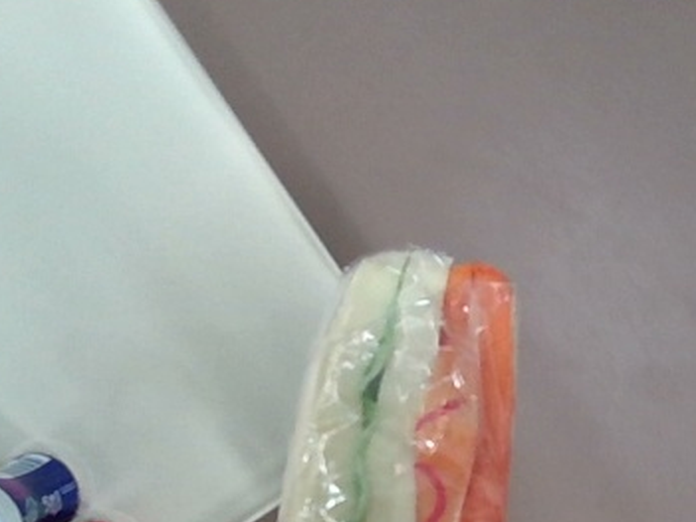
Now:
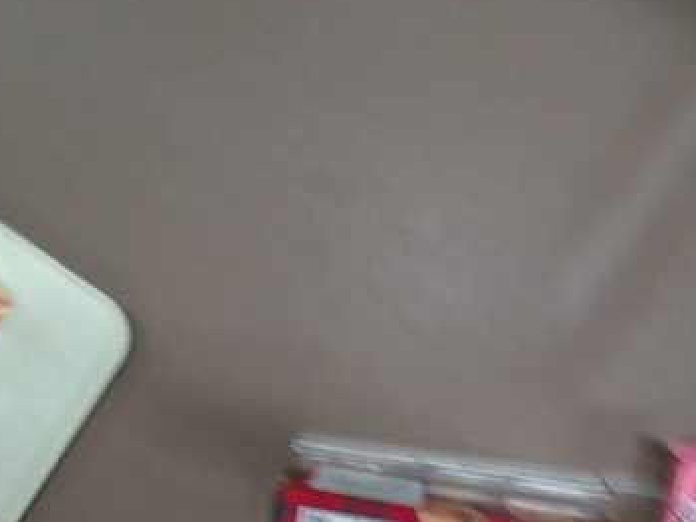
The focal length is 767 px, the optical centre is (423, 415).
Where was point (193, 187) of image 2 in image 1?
[552, 254]
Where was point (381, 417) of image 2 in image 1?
out of view
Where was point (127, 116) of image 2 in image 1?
[508, 133]
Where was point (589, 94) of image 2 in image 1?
out of view
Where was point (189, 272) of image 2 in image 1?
hidden
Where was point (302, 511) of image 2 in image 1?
out of view
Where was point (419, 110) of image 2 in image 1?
out of view
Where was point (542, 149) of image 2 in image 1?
out of view
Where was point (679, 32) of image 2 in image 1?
out of view
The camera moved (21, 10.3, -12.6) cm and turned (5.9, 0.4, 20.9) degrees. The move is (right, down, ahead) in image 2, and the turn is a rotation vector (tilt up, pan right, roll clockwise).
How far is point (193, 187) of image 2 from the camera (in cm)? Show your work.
Match in image 1: (552, 254)
Lens distortion: small
With the camera's turn undone = (552, 254) rotated by (-5.9, -0.4, -20.9) degrees = (494, 300)
Shift in x = 494 - 193 = 301 px
Pixels from centre = 494 - 423 = 71 px
Depth = (focal length * move right - pixels from centre * move ahead) / shift = (767 * 21 - 71 * (-12.6)) / 301 = (16107 - (-894.6)) / 301 = 17001.6 / 301 = 56.5 cm
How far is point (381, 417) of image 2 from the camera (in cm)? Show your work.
Match in image 1: out of view, so can't triangulate
Depth ≈ 57.9 cm
